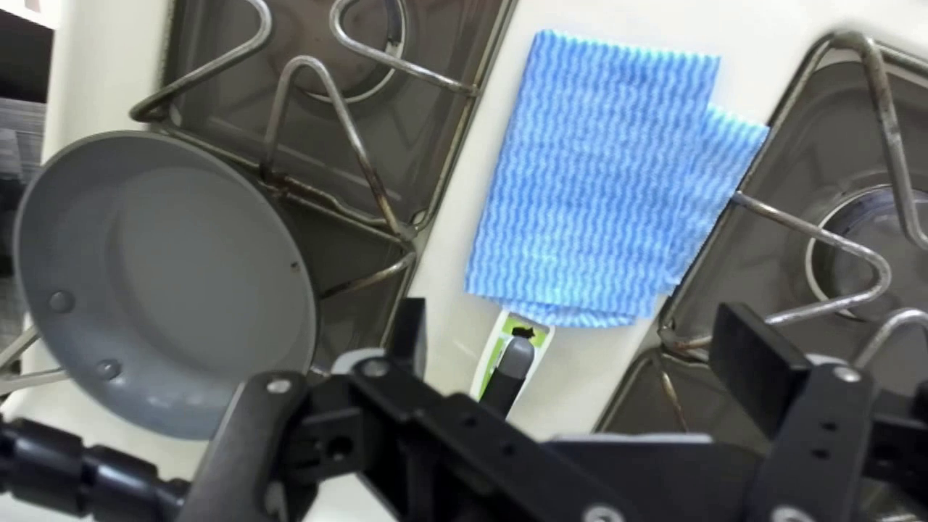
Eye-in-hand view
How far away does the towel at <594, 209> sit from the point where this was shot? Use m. Around 0.348 m.
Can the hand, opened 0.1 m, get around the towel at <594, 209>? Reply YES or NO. NO.
